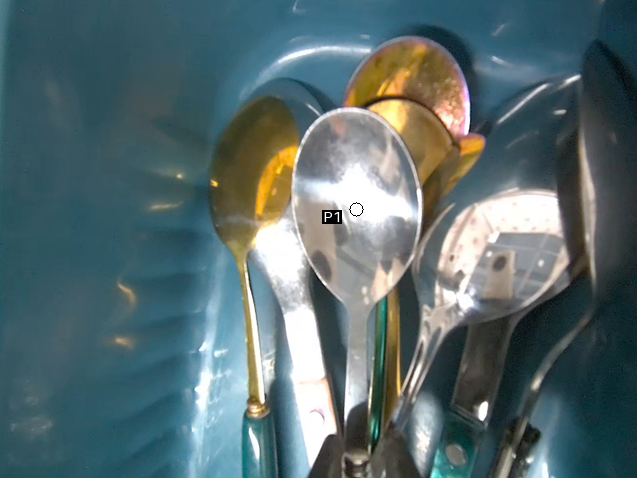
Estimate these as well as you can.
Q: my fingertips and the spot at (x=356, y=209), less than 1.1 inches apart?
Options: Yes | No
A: No
